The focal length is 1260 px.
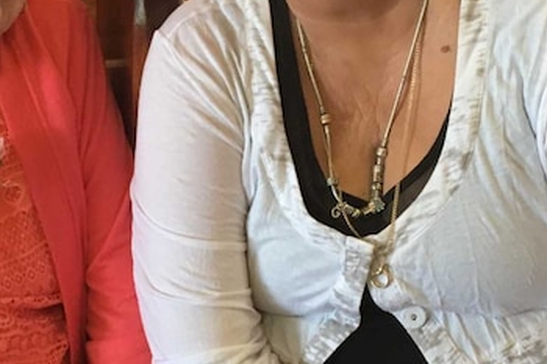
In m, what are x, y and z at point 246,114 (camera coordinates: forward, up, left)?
(1.22, 0.07, 0.03)

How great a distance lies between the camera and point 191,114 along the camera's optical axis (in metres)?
1.22

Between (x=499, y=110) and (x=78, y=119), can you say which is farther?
(x=78, y=119)

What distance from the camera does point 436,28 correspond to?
120cm

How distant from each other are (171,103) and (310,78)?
14cm

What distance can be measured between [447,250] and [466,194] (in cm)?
6

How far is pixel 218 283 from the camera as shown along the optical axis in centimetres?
124

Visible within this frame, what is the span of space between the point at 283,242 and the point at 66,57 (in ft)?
1.14

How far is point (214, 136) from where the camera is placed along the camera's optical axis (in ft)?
3.98

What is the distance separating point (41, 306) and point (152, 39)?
32cm

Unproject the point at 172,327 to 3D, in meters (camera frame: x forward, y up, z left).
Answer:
(1.26, -0.14, 0.10)

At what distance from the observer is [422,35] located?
1.21m

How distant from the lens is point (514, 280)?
3.96 feet

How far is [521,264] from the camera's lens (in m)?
1.20

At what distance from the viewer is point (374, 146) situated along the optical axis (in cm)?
123

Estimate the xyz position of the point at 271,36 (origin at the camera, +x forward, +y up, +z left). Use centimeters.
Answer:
(123, 14, 0)

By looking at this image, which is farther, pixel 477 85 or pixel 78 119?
pixel 78 119

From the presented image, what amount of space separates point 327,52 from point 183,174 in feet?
0.61

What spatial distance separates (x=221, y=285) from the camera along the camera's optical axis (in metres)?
1.25

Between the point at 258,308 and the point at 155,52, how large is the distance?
28cm
